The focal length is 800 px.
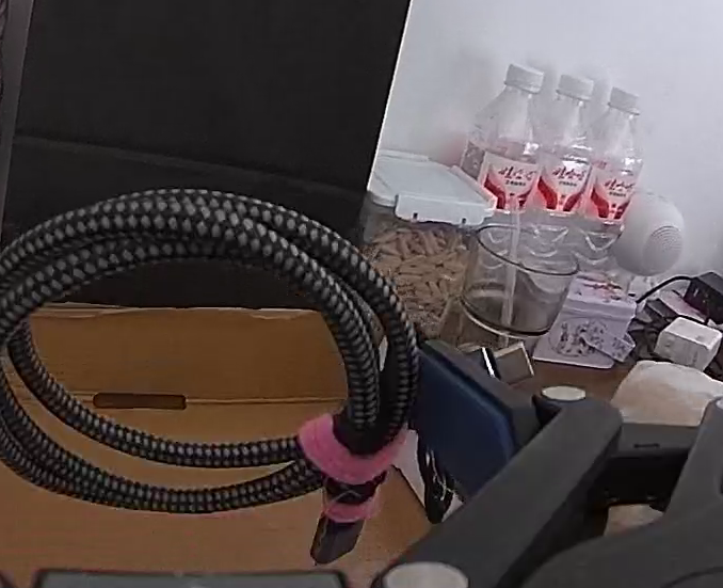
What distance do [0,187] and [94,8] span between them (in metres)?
0.169

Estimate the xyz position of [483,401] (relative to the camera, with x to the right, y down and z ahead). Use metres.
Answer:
(0.019, 0.017, 0.122)

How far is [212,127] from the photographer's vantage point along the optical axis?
523 millimetres

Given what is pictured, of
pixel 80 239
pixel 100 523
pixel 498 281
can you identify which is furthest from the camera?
pixel 498 281

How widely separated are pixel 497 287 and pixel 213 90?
27.1 centimetres

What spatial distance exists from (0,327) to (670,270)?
2.792 feet

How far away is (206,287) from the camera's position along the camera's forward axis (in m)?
0.573

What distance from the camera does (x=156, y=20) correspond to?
18.97 inches

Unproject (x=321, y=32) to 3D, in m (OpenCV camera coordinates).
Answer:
(-0.024, -0.173, 0.511)

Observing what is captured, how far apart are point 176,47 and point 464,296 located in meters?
0.291

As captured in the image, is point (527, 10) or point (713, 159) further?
point (713, 159)

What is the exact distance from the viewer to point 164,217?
0.118 metres

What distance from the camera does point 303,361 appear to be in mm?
480

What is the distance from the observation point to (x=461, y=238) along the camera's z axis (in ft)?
2.035

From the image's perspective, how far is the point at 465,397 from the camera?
5.00 inches

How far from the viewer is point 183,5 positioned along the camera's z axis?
1.584 feet

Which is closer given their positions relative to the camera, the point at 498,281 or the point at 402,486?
the point at 402,486

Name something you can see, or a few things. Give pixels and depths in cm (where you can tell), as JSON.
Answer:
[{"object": "open cardboard box", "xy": [180, 350], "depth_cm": 44.3}, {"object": "coiled black braided cable", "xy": [202, 218]}]
